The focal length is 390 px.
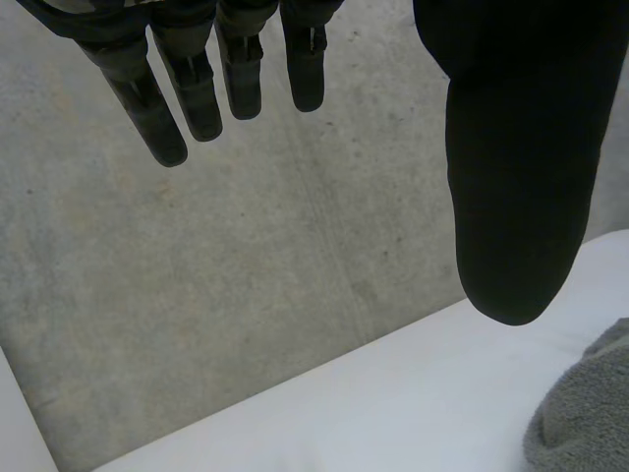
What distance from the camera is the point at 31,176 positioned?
61.8 cm

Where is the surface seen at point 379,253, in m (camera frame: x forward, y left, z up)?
(0.759, -0.126, -0.027)

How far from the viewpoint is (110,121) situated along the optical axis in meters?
0.64

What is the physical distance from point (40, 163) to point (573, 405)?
2.487ft

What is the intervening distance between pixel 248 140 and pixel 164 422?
1.713 feet

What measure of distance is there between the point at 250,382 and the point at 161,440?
176 mm

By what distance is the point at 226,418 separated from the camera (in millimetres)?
661

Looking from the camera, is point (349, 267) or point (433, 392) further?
point (349, 267)

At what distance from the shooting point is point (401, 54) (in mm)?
757

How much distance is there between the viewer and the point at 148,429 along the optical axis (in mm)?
669

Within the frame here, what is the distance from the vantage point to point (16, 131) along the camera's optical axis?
24.08 inches

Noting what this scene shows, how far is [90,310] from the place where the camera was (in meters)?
0.64

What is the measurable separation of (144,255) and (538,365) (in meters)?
0.63

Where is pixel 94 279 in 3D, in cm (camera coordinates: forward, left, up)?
(64.3, 37.0, -6.8)

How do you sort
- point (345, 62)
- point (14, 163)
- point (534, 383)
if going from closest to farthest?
point (534, 383), point (14, 163), point (345, 62)

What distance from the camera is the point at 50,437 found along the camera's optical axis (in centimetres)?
63.4

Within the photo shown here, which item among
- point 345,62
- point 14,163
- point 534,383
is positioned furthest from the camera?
point 345,62

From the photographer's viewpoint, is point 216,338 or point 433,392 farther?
point 216,338

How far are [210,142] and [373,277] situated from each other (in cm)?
39.6

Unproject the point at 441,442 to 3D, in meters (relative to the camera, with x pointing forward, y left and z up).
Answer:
(0.443, -0.146, -0.235)

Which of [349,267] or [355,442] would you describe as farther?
[349,267]

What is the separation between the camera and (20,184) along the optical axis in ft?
2.02

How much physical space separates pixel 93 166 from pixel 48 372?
348mm
